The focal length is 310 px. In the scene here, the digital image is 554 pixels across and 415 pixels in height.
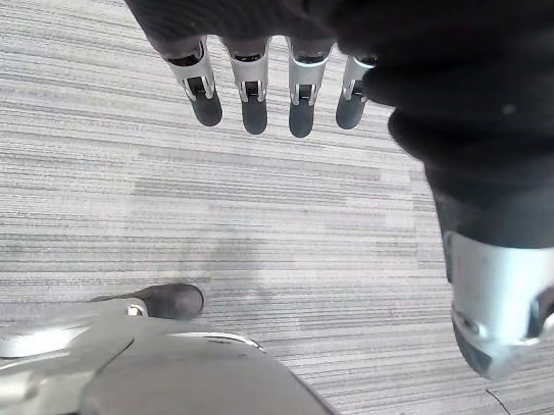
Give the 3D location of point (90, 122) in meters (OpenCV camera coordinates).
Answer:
(-0.330, -0.150, 0.562)

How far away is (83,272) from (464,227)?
1.934 ft

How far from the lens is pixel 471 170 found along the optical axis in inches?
2.36

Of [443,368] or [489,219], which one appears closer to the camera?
[489,219]

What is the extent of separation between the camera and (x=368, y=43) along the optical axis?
6.1 cm

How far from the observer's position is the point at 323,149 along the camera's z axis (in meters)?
0.670

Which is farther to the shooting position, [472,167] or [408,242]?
[408,242]

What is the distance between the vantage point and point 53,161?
1.774ft

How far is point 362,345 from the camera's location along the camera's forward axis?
61.9cm

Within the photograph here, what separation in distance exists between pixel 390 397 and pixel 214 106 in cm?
67.2

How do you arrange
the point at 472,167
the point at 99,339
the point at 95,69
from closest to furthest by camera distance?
the point at 472,167, the point at 99,339, the point at 95,69

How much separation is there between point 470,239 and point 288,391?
0.083 meters

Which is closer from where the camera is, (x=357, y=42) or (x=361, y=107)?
(x=357, y=42)

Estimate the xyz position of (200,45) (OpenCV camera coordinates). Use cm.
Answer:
(-2.8, -5.9, 11.4)

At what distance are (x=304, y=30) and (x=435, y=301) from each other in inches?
28.90

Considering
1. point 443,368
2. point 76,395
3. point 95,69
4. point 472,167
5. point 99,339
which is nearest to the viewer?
point 472,167

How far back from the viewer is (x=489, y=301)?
0.073 m

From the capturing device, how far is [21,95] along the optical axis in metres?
0.546

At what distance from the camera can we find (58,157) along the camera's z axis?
0.543 metres

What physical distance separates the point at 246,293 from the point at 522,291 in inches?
21.30

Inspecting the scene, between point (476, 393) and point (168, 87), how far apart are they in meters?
0.907

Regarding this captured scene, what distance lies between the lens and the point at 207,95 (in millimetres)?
155

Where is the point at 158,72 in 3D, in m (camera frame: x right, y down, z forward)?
(-0.227, -0.260, 0.605)
